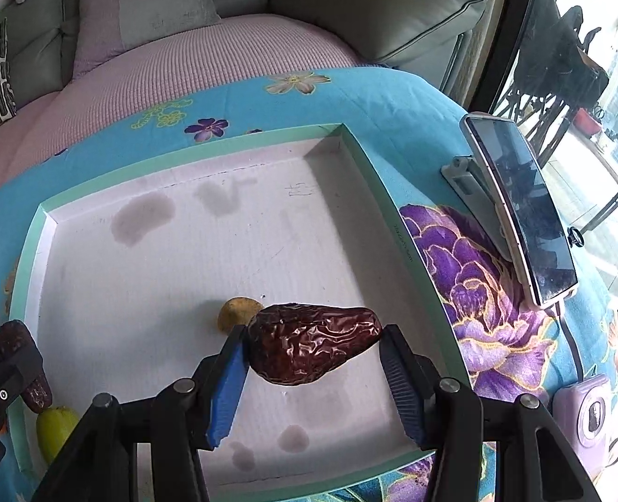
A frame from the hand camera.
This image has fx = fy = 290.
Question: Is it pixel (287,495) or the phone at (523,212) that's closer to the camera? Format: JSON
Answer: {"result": "pixel (287,495)"}

